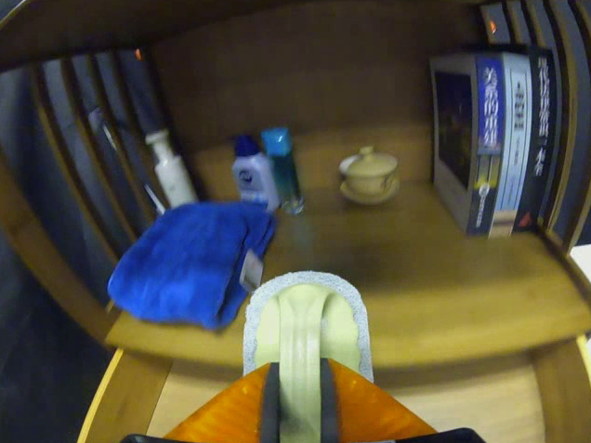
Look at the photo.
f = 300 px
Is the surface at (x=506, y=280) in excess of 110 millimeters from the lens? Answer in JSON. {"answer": true}
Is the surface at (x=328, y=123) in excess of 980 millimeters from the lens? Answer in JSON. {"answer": false}
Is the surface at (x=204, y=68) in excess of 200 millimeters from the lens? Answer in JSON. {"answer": true}
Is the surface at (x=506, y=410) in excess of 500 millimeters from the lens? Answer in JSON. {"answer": false}
